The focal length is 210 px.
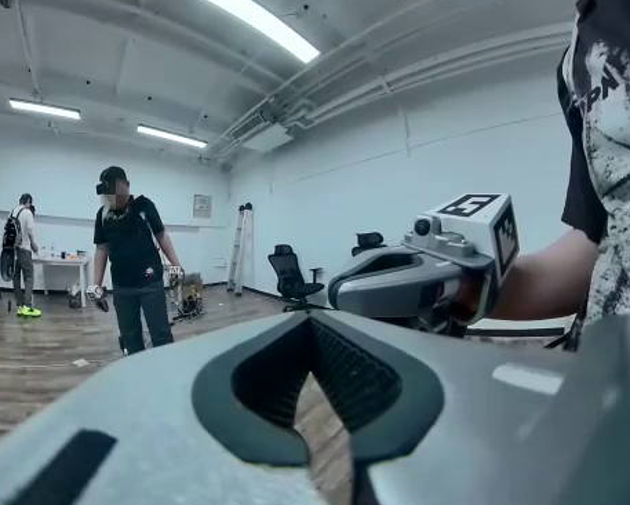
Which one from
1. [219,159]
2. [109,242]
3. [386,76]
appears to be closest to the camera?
[109,242]

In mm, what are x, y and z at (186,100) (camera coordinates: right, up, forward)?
(-2241, 2569, 2607)

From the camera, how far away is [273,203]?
3.961 meters

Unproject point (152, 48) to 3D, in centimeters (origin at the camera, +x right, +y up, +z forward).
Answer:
(-217.5, 259.4, 145.6)

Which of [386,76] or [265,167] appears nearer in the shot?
[386,76]

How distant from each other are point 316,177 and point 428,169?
5.646 ft

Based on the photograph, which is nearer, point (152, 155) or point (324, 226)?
point (324, 226)

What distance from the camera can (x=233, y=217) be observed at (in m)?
5.010

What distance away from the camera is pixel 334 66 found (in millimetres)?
2155

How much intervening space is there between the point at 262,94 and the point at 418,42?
2.405 m

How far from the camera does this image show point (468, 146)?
5.912 feet

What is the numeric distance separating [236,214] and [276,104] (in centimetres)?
293.5

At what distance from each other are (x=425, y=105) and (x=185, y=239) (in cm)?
546.2

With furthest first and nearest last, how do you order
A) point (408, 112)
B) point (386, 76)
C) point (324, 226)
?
point (324, 226)
point (408, 112)
point (386, 76)

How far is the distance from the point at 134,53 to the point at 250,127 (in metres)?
2.152

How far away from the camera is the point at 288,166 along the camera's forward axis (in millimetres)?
3616

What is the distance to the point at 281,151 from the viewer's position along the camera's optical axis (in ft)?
12.171

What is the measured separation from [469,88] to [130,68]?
4.650 metres

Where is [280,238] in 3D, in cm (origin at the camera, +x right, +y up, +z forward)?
(-64.8, 26.5, 388.9)

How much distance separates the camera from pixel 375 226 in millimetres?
2648

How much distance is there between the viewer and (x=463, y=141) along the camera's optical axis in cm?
181.5

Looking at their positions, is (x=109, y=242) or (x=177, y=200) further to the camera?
(x=177, y=200)

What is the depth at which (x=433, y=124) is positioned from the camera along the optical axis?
6.538 ft
